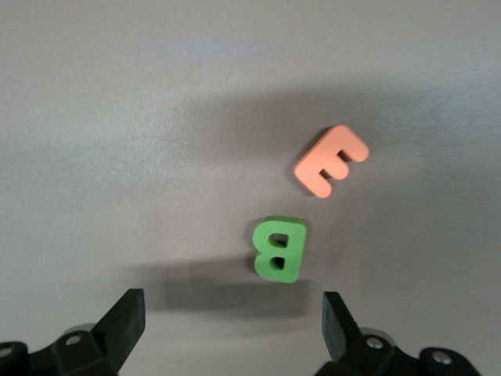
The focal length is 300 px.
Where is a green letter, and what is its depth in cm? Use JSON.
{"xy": [279, 236], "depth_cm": 15.7}
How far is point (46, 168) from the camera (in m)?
0.155
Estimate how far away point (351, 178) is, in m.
0.151
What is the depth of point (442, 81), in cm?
14.1
